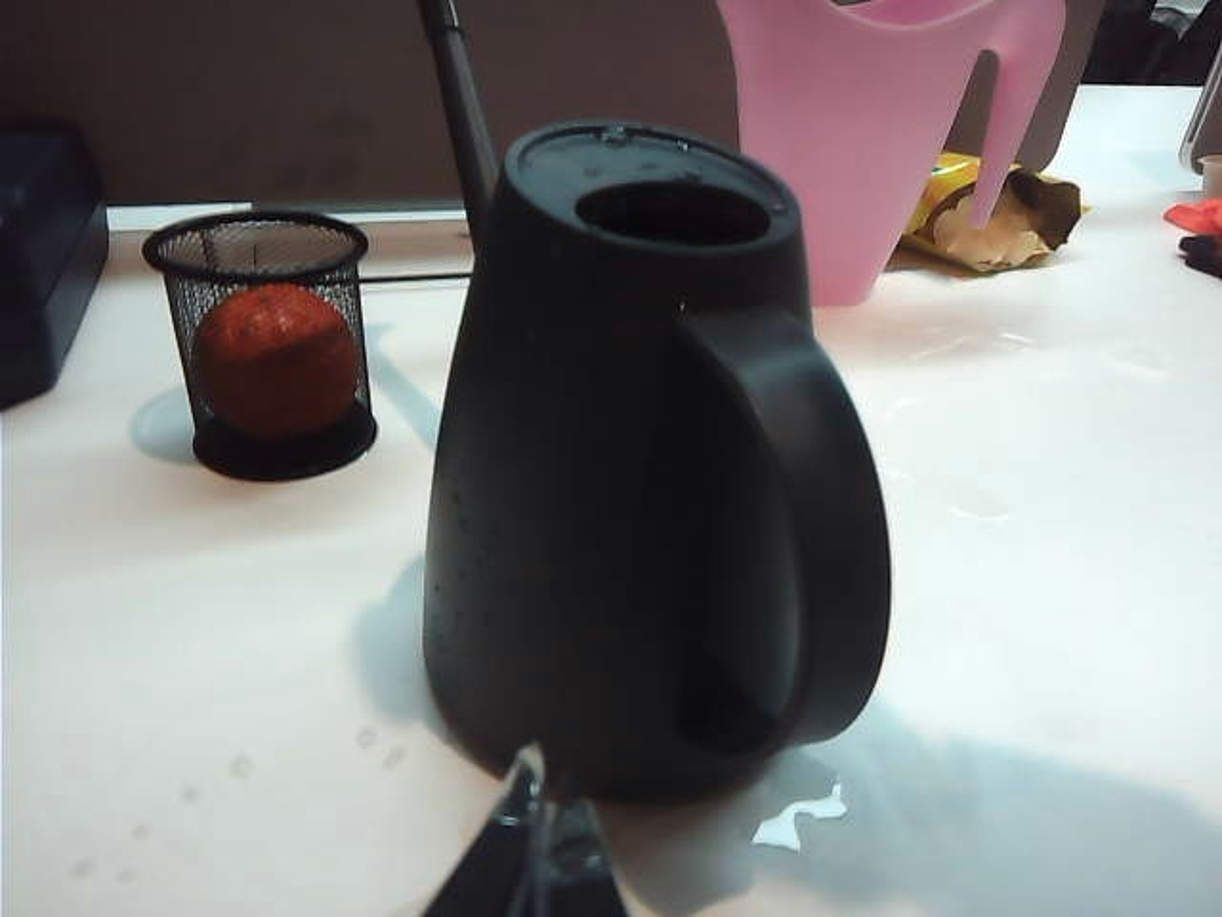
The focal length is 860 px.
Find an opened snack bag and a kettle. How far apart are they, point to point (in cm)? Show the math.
Opened snack bag: pixel (995, 243), depth ≈ 73.2 cm
Kettle: pixel (650, 461), depth ≈ 21.2 cm
Offset in the image plane ≈ 35.5 cm
Depth offset = 73.2 − 21.2 = 52.0 cm
Distance = √(offset in the image plane² + depth offset²) = √(35.5² + 52.0²) = 63.0 cm
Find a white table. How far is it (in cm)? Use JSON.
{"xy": [1032, 575], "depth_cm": 37.7}
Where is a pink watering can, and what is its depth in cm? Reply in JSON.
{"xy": [898, 134], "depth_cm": 55.5}
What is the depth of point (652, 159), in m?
0.246
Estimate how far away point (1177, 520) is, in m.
0.422
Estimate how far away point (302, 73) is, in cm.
64.1
